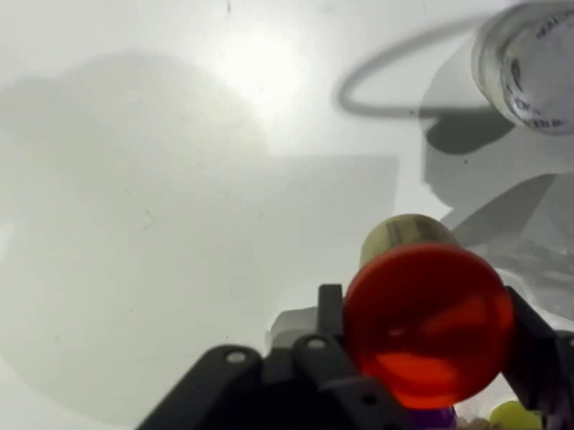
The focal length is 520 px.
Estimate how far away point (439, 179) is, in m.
0.281
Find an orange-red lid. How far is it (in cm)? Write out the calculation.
Location: (425, 308)
Endpoints: (428, 242), (428, 407)
Span in pixels = 407 - 242 = 165 px
Real span ~ 4.8 cm
Distance from the camera = focal length * real span / span in pixels = 520 * 4.8 / 165 = 15.1 cm
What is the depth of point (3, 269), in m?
0.349
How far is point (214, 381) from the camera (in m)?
0.108
